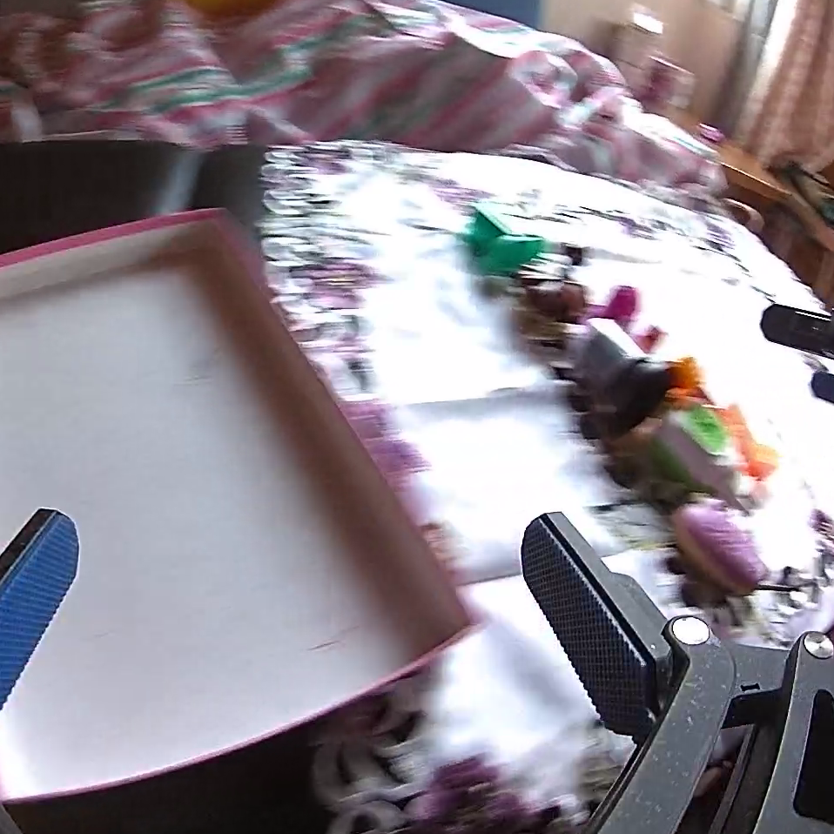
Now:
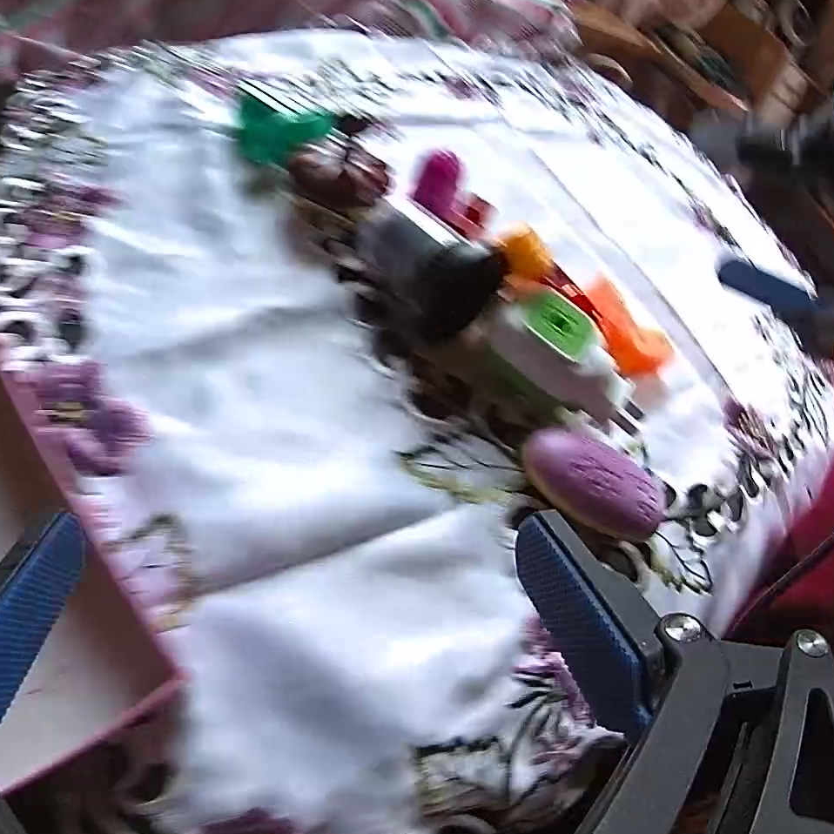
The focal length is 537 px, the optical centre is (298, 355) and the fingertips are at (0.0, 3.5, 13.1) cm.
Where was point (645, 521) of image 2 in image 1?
[752, 578]
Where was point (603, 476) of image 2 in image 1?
[728, 539]
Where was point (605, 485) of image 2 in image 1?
[729, 546]
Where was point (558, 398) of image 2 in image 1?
[701, 483]
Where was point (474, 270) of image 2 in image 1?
[652, 381]
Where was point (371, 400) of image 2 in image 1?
[574, 466]
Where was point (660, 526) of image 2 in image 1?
[756, 590]
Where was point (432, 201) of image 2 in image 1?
[621, 324]
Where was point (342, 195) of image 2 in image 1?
[558, 310]
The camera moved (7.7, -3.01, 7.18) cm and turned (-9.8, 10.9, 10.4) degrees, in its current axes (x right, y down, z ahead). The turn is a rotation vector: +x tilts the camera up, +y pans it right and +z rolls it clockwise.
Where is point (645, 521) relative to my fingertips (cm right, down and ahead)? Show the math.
In image 1: (752, 578)
Lens distortion: too large to triangulate
Estimated depth: about 18.7 cm
Right of the camera: about 14.9 cm
Down from the camera: about 7.1 cm
Offset = (right, down, depth) - fingertips = (14.9, 7.1, 18.7) - (0.0, 3.5, 13.1) = (14.9, 3.6, 5.6) cm
Between the fingers? no
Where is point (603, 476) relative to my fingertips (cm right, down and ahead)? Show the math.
In image 1: (728, 539)
Lens distortion: too large to triangulate
Estimated depth: about 19.3 cm
Right of the camera: about 12.6 cm
Down from the camera: about 5.0 cm
Offset = (right, down, depth) - fingertips = (12.6, 5.0, 19.3) - (0.0, 3.5, 13.1) = (12.6, 1.5, 6.2) cm
Between the fingers? no
